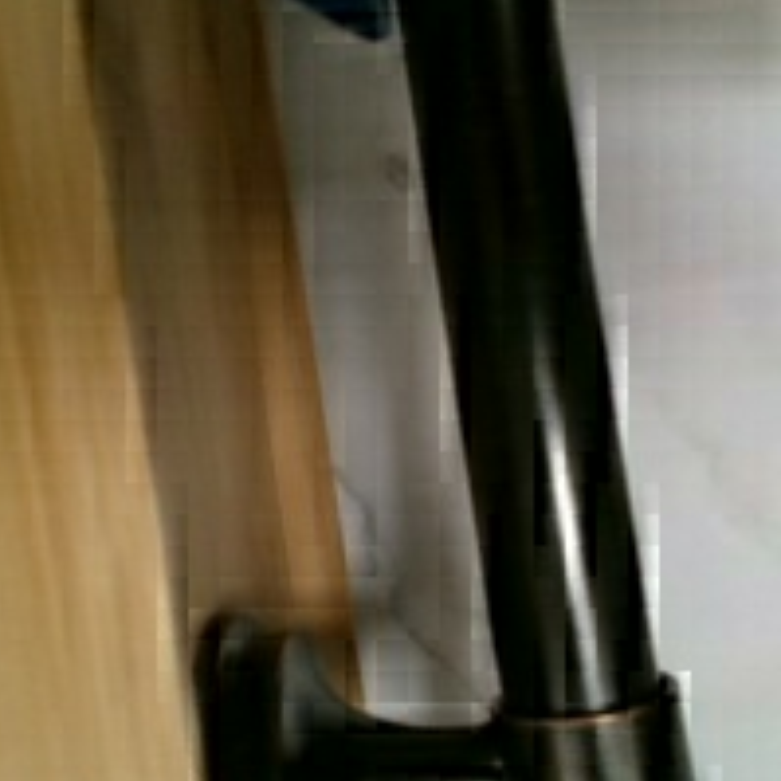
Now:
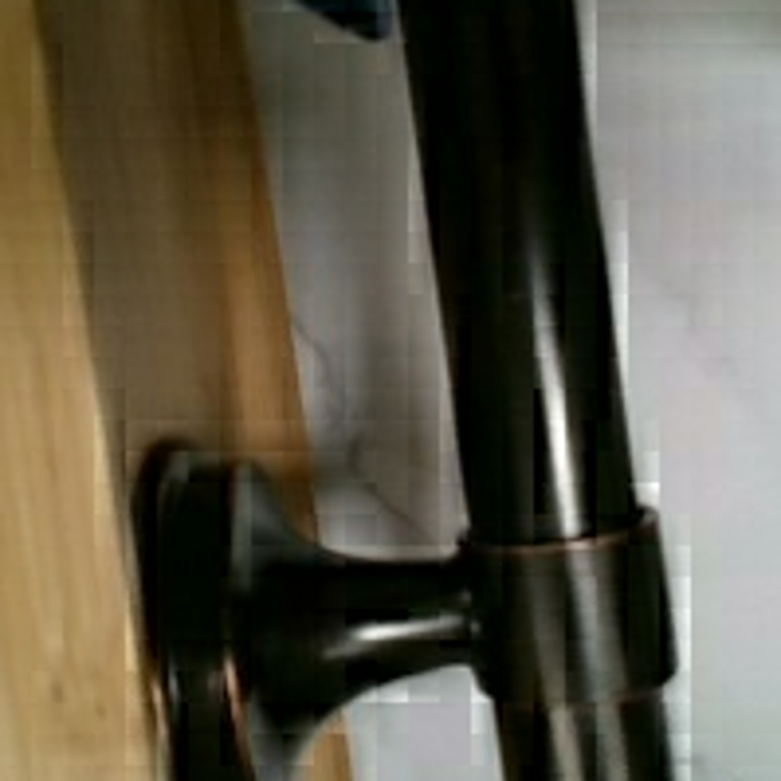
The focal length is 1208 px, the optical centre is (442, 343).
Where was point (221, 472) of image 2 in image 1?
[272, 644]
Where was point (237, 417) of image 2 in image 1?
[286, 574]
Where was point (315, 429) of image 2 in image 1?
[357, 583]
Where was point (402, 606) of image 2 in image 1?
[441, 772]
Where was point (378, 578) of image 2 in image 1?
[414, 742]
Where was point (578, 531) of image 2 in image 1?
[606, 704]
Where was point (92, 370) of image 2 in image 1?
[166, 582]
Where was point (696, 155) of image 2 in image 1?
[714, 313]
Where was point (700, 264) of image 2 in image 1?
[721, 417]
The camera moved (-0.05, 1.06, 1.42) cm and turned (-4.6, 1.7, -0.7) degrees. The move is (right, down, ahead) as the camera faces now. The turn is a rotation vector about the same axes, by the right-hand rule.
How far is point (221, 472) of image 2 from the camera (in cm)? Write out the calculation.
Same point in image 1: (272, 644)
Lens distortion: small
Without the rotation = (272, 644) rotated by (4.6, -1.7, 0.7) degrees = (235, 542)
Shift in y = 542 - 472 = 70 px
Pixels from centre = 542 - 343 = 199 px
Depth = (focal length * move down - pixels from centre * move ahead) / shift = (1208 * 1.06 - 199 * 1.42) / 70 = (1280.48 - 282.58) / 70 = 997.9 / 70 = 14.3 cm
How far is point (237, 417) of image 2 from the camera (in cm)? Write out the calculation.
Same point in image 1: (286, 574)
Lens distortion: small
Without the rotation = (286, 574) rotated by (4.6, -1.7, 0.7) degrees = (249, 473)
Shift in y = 473 - 417 = 56 px
Pixels from centre = 473 - 343 = 130 px
Depth = (focal length * move down - pixels from centre * move ahead) / shift = (1208 * 1.06 - 130 * 1.42) / 56 = (1280.48 - 184.6) / 56 = 1095.88 / 56 = 19.6 cm
